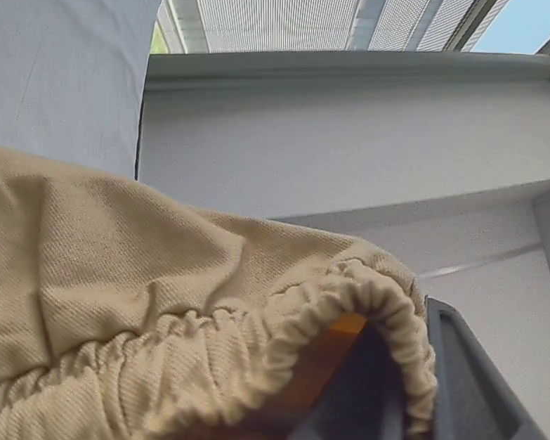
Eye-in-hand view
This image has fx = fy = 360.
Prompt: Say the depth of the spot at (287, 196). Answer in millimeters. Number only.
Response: 1938

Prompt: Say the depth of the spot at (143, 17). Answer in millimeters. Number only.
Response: 1128

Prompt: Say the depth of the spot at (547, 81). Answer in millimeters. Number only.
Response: 2047

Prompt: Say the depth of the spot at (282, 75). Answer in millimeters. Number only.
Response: 1910

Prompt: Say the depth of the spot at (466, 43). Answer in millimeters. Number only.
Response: 1853

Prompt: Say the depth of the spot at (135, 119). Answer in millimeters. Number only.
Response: 1143

